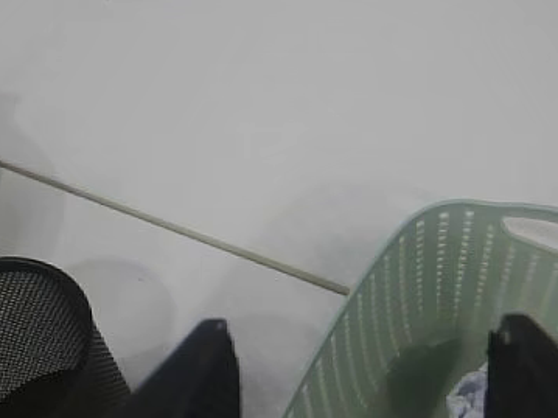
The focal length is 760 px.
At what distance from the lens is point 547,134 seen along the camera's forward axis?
0.471 m

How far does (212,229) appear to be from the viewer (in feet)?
1.489

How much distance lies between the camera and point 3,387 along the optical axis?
1.274ft

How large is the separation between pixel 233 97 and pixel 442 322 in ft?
0.726

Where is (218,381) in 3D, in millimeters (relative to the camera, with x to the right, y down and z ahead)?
(-8, 23, 105)

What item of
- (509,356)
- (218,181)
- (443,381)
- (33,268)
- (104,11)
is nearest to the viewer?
(509,356)

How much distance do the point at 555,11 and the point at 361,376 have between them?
34.0 cm

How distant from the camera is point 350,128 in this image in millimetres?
492

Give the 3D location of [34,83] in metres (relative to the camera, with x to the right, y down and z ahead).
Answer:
(-0.166, -0.087, 0.548)

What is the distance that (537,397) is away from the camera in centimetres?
8.9

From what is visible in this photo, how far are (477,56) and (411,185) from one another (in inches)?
5.04

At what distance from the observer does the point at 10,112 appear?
532 mm

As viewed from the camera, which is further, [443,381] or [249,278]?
[249,278]

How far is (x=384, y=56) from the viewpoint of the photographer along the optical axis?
53.2cm

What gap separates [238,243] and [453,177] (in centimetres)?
13.5

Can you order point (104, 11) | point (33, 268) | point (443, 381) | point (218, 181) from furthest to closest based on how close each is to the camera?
point (104, 11) → point (218, 181) → point (443, 381) → point (33, 268)

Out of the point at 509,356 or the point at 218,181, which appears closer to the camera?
the point at 509,356

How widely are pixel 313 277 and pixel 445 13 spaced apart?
247mm

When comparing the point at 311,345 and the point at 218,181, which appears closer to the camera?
the point at 311,345

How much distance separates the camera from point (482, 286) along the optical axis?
369 millimetres

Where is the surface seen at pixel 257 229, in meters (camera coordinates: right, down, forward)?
(-0.012, 0.012, 0.450)

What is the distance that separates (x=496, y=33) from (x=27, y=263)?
36.7 centimetres

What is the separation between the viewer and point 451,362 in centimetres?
38.1
